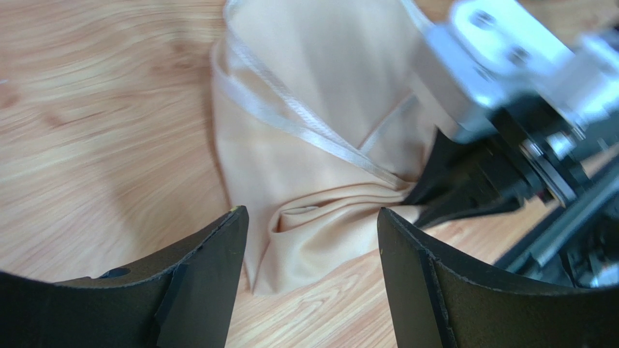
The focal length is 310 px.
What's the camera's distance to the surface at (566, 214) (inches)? 16.2
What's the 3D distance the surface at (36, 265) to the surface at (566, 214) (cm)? 53.8
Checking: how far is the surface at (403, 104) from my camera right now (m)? 0.276
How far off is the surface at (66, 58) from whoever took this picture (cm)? 16.7
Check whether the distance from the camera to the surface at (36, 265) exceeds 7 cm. Yes.
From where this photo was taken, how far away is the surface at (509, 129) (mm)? 110
